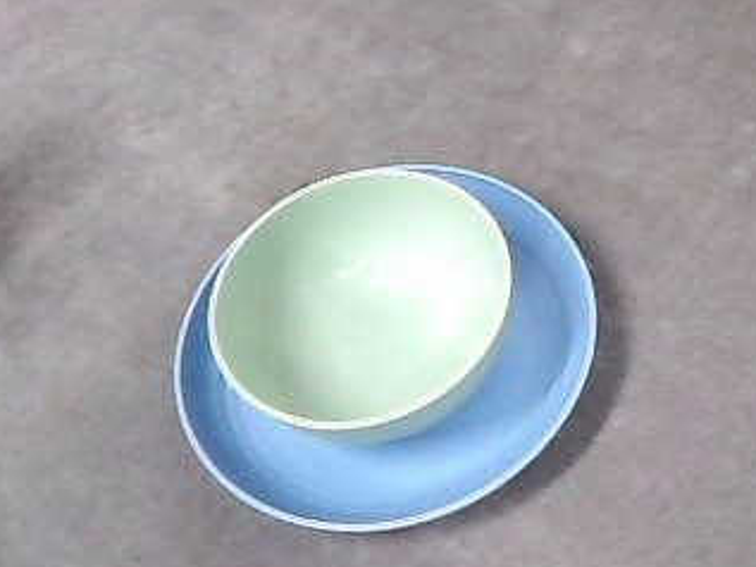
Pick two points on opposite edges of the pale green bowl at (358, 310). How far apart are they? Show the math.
Real span ≈ 12.6 cm
Opposite edges: (317, 430), (403, 172)
Apparent span = √((403 - 317)² + (430 - 172)²) = 272 px
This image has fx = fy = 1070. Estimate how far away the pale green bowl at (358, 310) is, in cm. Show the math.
Depth = focal length · real span / apparent span = 1070 · 12.6 / 272 = 49.6 cm
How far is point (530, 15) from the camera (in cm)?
61.4
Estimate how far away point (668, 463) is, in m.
0.468
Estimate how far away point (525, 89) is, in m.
0.588
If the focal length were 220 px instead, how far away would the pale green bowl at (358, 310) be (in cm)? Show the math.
Depth = focal length · real span / apparent span = 220 · 12.6 / 272 = 10.2 cm
